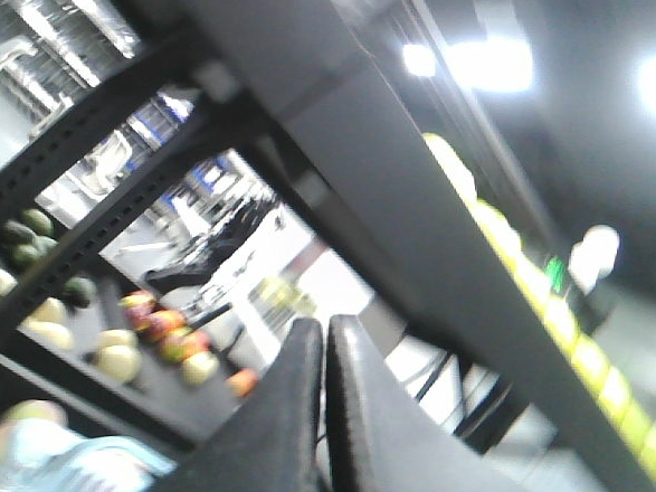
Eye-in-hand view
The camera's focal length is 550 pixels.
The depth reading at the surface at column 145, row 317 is 151.8 centimeters.
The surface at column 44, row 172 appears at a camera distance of 76.9 centimeters.
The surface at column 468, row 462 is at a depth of 7.0 centimeters.
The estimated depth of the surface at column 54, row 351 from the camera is 94.9 centimeters.
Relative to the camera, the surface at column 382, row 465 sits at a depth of 6.7 centimeters.
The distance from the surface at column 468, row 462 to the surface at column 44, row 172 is 82.1 centimeters.
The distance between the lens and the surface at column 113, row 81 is 78.3 centimeters.
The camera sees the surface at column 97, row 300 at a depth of 153.2 centimeters.
